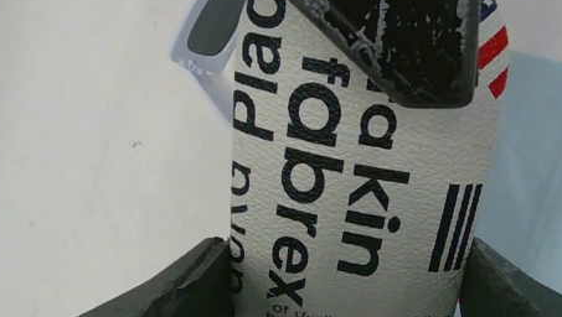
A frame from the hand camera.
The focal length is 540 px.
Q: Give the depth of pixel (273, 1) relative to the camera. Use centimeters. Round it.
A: Approximately 11 centimeters
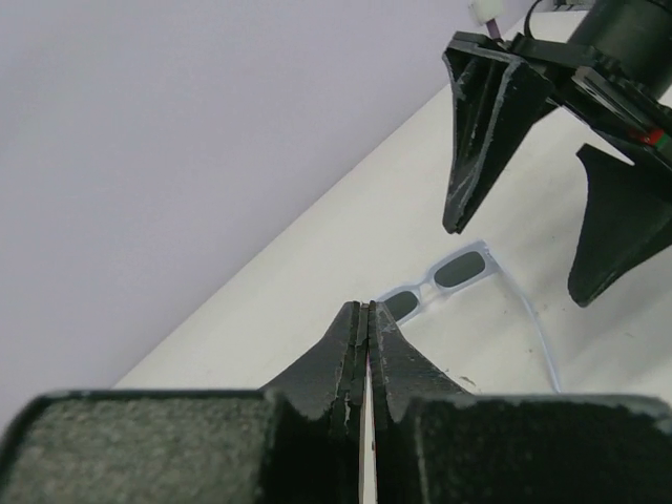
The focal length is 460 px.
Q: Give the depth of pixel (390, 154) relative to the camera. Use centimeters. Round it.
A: Approximately 72 centimeters
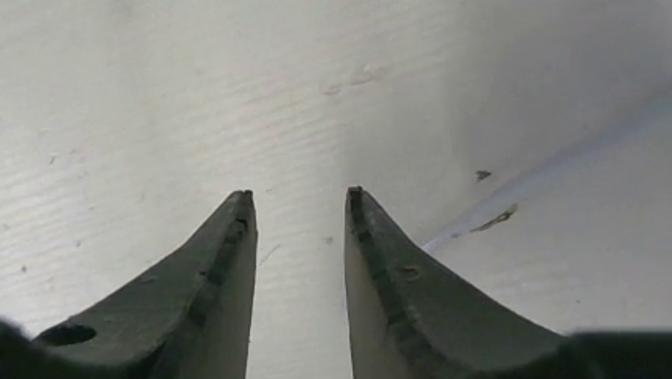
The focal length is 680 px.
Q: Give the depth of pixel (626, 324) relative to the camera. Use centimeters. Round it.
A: Approximately 24 centimeters
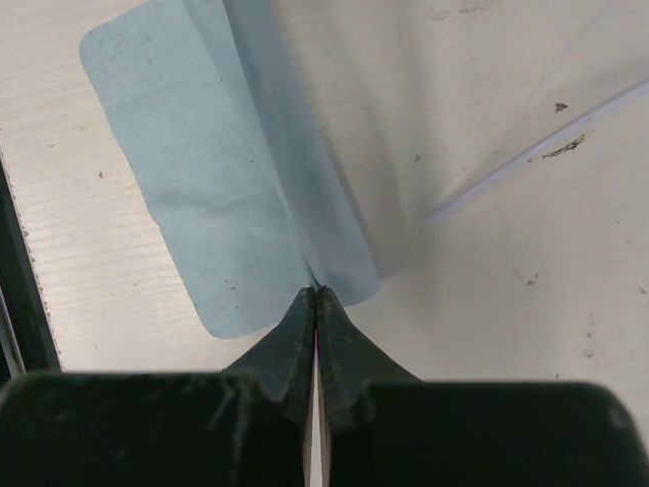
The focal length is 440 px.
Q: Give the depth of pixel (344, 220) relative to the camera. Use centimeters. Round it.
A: Approximately 18 centimeters
